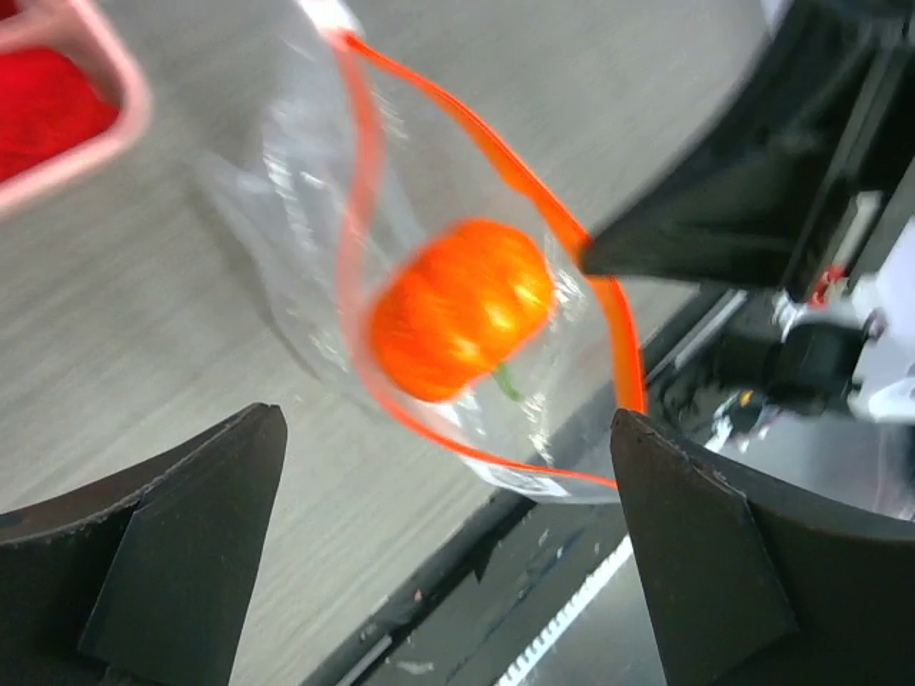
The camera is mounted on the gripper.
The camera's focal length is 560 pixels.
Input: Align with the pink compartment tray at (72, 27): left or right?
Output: left
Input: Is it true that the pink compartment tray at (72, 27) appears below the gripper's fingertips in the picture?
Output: no
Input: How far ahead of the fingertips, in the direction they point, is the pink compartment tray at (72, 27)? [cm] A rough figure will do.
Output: about 20 cm
